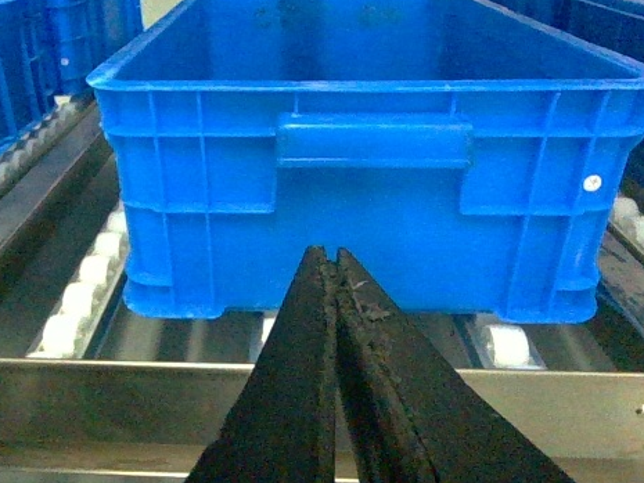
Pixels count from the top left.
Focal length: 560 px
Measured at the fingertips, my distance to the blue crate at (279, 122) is 0.20 meters.
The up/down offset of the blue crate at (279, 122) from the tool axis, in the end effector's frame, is 0.06 meters down.
